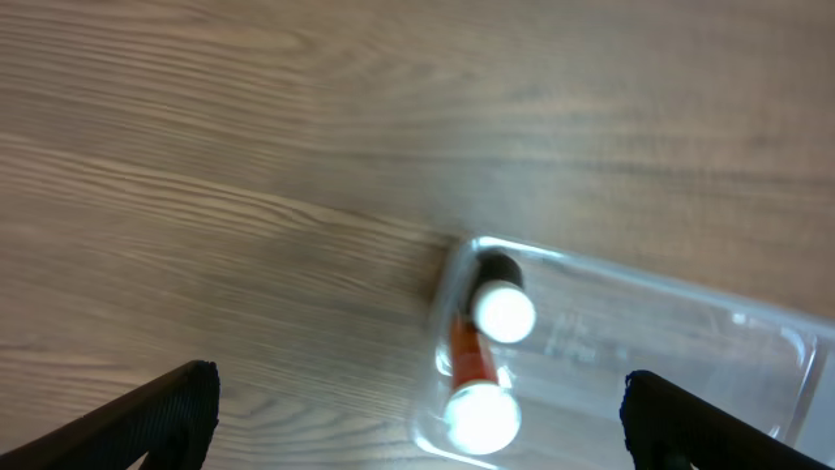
How far away is the white ribbed cap @ (502, 306) from the hand's fingertips? (Unit: millimetres)
=> roughly 131 mm
